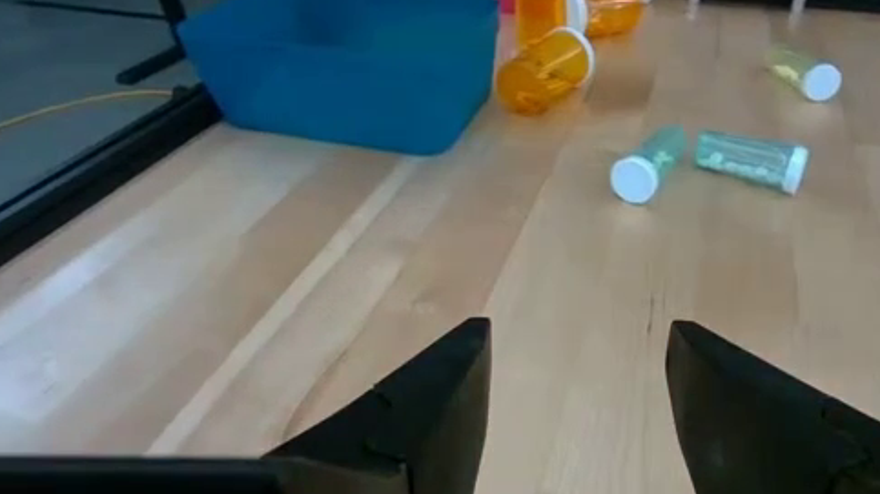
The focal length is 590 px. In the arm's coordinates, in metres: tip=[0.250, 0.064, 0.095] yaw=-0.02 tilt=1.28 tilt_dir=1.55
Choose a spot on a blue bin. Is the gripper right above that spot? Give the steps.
Blue bin: pixel (350, 64)
Going straight down, the gripper lands: below the picture
Error right in the picture ≈ -0.115 m
Error up in the picture ≈ 0.262 m
Picture right, in the arm's axes = (cos(yaw), sin(yaw)) = (cos(-0.02), sin(-0.02)) = (1.000, -0.020)
Picture up, in the arm's axes = (-sin(yaw), cos(yaw)) = (0.020, 1.000)
Move = error right × picture right + error up × picture up = -0.115 × (1.000, -0.020) + 0.262 × (0.020, 1.000) = (-0.110, 0.264) m
Goal = tip + move = (0.250, 0.064) + (-0.110, 0.264) = (0.140, 0.328) m
Length of the move = √((-0.110)² + 0.264²) = 0.286 m
Lined up (within 0.02 m)? 0.286 ≥ 0.02, so no
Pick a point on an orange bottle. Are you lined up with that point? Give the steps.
Orange bottle: pixel (549, 70)
Going straight down, the gripper lands: below the picture
Error right in the picture ≈ 0.003 m
Error up in the picture ≈ 0.335 m
Picture right, in the arm's axes = (cos(yaw), sin(yaw)) = (cos(-0.02), sin(-0.02)) = (1.000, -0.020)
Picture up, in the arm's axes = (-sin(yaw), cos(yaw)) = (0.020, 1.000)
Move = error right × picture right + error up × picture up = 0.003 × (1.000, -0.020) + 0.335 × (0.020, 1.000) = (0.010, 0.335) m
Goal = tip + move = (0.250, 0.064) + (0.010, 0.335) = (0.260, 0.399) m
Length of the move = √(0.010² + 0.335²) = 0.335 m
Lined up (within 0.02 m)? 0.335 ≥ 0.02, so no
